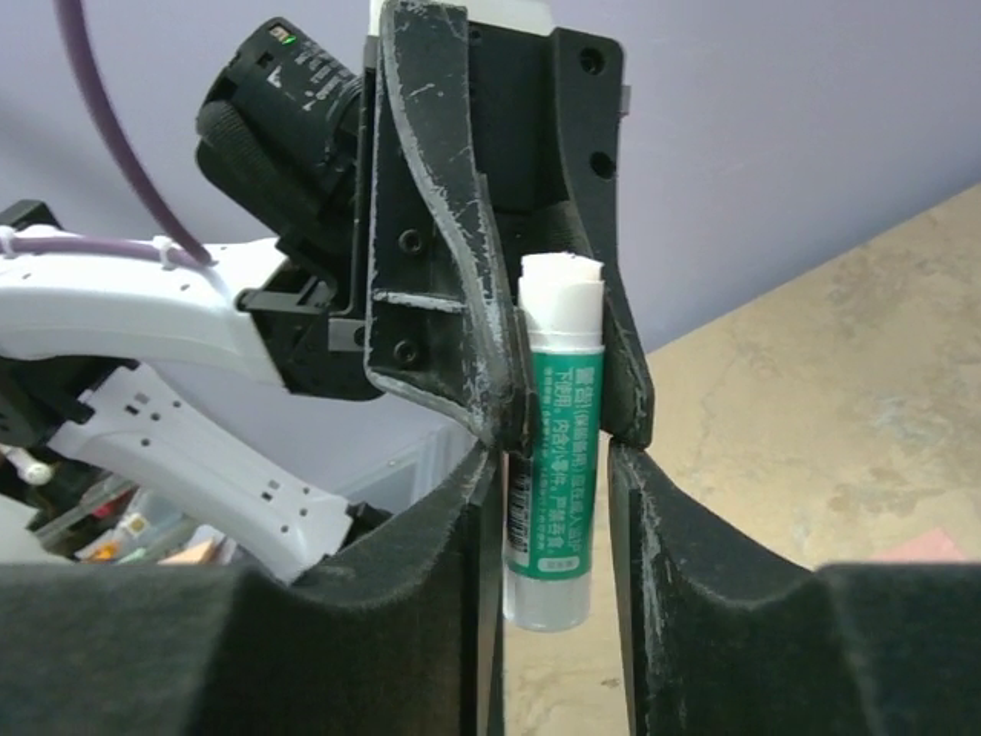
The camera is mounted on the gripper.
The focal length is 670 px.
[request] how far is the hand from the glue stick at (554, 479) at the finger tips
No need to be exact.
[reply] About 17 mm.
